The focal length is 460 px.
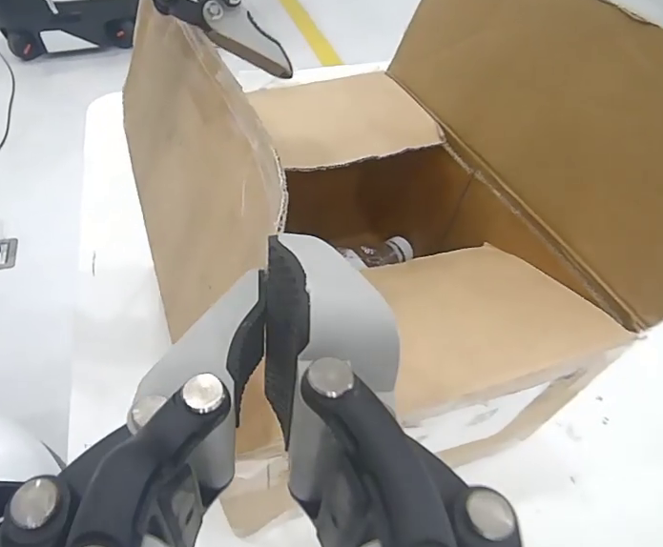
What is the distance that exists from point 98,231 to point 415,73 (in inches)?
14.41

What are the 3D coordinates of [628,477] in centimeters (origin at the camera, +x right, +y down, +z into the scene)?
(23.1, 16.1, 37.5)

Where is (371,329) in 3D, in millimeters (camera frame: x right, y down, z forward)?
(7, 12, 97)

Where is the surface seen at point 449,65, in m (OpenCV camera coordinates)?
(0.090, -0.163, 0.372)

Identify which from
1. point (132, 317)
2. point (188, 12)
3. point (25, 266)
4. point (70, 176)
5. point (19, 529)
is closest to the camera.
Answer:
point (19, 529)

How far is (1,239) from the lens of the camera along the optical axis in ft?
3.910

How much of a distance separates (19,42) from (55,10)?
240 millimetres

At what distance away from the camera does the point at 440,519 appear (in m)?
0.067

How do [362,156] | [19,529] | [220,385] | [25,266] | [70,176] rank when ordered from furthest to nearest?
[70,176], [25,266], [362,156], [220,385], [19,529]

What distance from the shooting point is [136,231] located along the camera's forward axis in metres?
0.491

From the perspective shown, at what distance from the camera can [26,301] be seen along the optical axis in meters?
1.079

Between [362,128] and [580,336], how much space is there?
0.215 m

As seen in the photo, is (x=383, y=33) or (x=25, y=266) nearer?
(x=25, y=266)

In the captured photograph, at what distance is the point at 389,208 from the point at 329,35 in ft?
6.797

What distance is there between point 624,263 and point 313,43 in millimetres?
2185

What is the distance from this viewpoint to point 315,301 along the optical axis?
0.097m

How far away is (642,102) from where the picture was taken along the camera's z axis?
0.271m

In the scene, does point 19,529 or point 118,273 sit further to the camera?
point 118,273

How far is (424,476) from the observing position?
0.238ft

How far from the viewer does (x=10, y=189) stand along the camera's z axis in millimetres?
1321

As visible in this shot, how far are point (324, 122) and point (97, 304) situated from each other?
0.277 m

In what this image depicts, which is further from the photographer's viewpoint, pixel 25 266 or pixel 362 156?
pixel 25 266

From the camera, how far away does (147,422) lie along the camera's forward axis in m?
0.077
